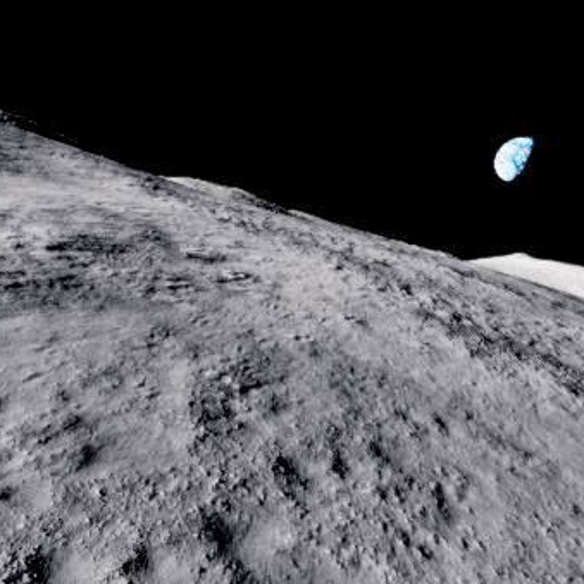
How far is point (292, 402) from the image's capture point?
40.8 feet

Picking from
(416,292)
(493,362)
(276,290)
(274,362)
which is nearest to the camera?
(274,362)

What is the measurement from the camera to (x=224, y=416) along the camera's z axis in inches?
439

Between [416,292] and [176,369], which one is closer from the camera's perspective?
[176,369]

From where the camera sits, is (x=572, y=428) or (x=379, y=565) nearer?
(x=379, y=565)

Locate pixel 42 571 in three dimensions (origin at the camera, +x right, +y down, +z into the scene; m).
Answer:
(-2.71, 3.09, 6.80)

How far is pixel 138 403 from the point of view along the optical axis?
10.9m

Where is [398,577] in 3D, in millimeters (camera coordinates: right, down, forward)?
(1531, 3956, 7759)

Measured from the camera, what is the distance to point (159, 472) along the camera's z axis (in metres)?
8.96

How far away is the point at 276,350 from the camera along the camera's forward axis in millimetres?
15489

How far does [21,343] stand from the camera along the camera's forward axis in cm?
1221

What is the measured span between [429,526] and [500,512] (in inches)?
68.8

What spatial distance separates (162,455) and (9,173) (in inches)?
1653

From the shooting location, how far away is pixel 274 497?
8.98 meters

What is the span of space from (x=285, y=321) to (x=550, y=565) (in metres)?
11.3

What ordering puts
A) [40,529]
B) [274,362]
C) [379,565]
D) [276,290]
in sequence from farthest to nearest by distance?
[276,290], [274,362], [379,565], [40,529]

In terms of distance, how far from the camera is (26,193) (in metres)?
36.5

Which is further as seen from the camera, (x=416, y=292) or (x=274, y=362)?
(x=416, y=292)

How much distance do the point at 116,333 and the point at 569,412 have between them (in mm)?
13091

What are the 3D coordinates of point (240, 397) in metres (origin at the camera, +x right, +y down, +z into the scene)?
(-1.00, 2.21, 12.11)

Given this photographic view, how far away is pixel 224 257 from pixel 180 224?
1095cm

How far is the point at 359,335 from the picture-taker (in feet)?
62.6

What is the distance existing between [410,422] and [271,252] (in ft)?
72.1
